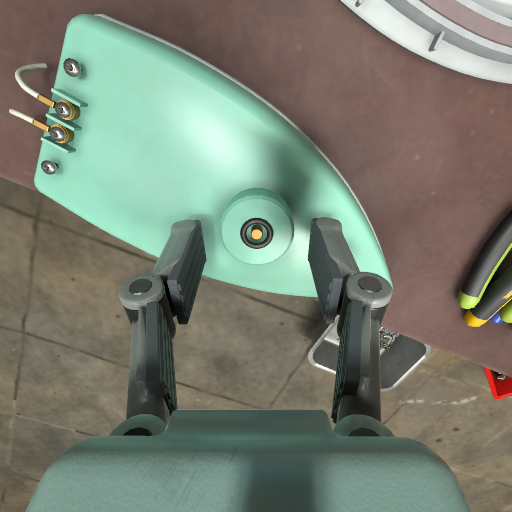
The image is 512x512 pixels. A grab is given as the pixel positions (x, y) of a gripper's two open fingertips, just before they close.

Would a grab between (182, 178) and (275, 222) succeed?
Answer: No

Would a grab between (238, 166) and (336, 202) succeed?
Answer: No

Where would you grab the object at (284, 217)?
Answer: [[202, 222], [311, 225]]

